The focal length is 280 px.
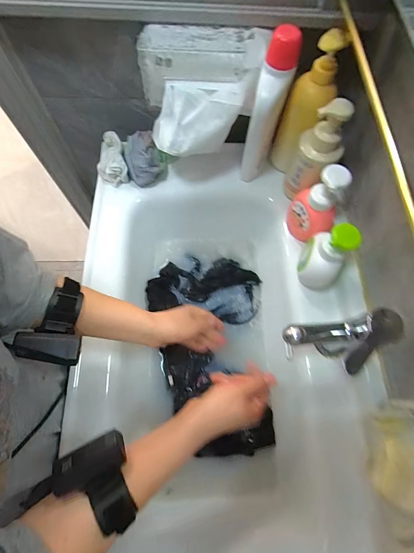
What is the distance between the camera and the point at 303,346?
508mm

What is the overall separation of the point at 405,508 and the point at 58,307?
17.29 inches

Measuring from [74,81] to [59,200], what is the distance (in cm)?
106.8

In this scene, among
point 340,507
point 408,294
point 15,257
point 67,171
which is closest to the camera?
point 15,257

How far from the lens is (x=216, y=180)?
0.608 meters

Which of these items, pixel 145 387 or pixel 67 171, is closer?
pixel 145 387

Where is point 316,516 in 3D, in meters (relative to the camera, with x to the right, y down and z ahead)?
(0.170, 0.373, 0.434)

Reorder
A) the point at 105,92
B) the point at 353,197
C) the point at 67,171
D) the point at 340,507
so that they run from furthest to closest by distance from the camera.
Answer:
the point at 67,171, the point at 105,92, the point at 353,197, the point at 340,507

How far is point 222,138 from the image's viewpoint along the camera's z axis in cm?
51.1

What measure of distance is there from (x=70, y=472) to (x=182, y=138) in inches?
19.18

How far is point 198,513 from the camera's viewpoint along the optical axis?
47.3 centimetres

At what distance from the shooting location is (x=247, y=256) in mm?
665

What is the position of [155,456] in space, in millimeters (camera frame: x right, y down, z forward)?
(-57, 199, 309)

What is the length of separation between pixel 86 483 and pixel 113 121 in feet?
2.304

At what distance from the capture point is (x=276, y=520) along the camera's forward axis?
17.50 inches

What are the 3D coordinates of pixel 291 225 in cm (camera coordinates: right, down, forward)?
(16.7, -10.1, 55.0)

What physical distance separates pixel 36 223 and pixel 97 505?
1.554 metres

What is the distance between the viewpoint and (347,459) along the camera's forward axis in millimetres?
485

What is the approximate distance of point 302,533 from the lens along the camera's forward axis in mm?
419

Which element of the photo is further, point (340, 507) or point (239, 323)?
point (239, 323)

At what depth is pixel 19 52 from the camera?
49.5 cm

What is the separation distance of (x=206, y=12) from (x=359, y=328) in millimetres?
519

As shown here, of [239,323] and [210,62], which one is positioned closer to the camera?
[210,62]
